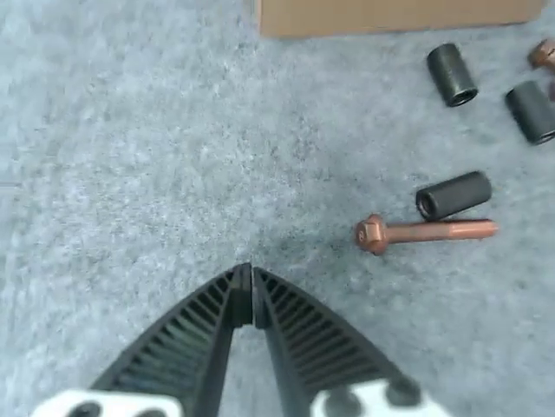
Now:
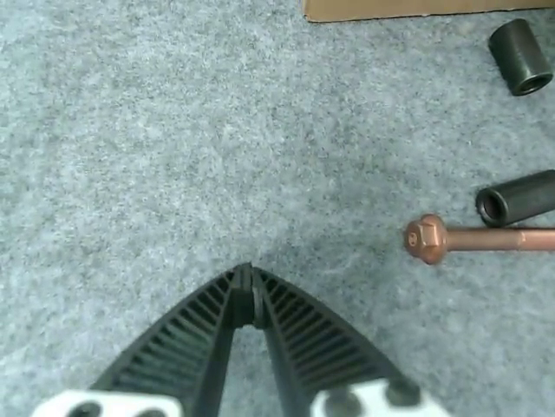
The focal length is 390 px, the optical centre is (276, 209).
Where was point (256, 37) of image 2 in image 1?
[226, 69]
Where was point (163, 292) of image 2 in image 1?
[157, 291]
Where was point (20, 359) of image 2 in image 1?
[43, 351]
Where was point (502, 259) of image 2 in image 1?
[439, 247]
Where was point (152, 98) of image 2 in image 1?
[139, 128]
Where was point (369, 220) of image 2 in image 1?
[327, 221]
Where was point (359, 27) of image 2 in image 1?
[316, 54]
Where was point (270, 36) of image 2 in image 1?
[239, 66]
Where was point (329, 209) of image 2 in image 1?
[292, 214]
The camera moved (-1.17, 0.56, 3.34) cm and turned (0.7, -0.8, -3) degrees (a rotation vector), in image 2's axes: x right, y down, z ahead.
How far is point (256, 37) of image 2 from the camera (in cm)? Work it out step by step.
In image 1: (226, 69)
Lens distortion: small
Without the rotation = (226, 69) rotated by (-0.7, 0.8, 3) degrees = (239, 72)
Shift in y = 72 - 37 = 35 px
Pixels from centre = 72 - 209 = -137 px
Depth = (focal length · move down - pixels from centre · move ahead) / shift = (390 · 0.56 - (-137) · 3.34) / 35 = (218.4 - (-457.58)) / 35 = 675.98 / 35 = 19.3 cm
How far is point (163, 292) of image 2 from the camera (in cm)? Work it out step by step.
In image 1: (157, 291)
Lens distortion: small
Without the rotation = (157, 291) rotated by (-0.7, 0.8, 3) degrees = (158, 289)
Shift in x = 158 - 163 = -5 px, too small to triangulate
Depth by eye ≈ 15.3 cm
